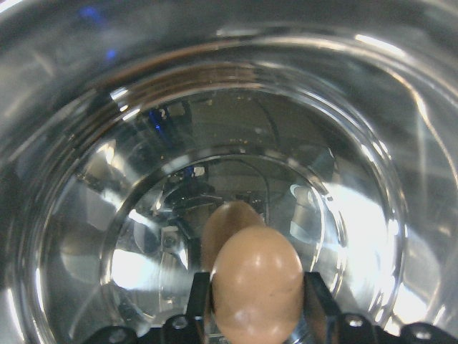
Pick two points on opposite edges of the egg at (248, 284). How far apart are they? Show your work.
Physical size: about 3.8 cm
Opposite edges: (212, 284), (303, 284)
Apparent size = 303 - 212 = 91 px
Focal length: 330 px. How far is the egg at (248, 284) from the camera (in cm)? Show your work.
Depth = focal length * physical size / apparent size = 330 * 3.8 / 91 = 13.8 cm
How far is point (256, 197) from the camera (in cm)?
18.9
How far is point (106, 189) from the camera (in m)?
0.165
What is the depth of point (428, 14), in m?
0.089
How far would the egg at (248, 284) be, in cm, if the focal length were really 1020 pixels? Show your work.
Depth = focal length * physical size / apparent size = 1020 * 3.8 / 91 = 42.6 cm
